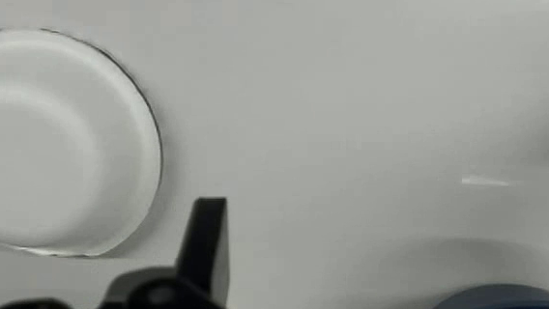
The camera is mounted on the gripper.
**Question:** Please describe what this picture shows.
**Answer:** The picture shows a pale round dish at the left of a light grey surface, with part of a black gripper at the bottom and the edge of a dark blue object in the lower right corner.

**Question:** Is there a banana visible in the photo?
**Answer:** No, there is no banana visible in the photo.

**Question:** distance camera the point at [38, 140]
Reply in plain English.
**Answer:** Close to 439 millimetres.

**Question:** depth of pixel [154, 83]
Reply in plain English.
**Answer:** I'd say 425 millimetres.

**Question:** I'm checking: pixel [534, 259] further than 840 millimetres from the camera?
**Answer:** No

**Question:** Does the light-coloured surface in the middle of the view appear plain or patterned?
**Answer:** The surface appears plain, without any printed pattern.

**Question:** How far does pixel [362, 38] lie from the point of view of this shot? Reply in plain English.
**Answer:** Roughly 401 millimetres.

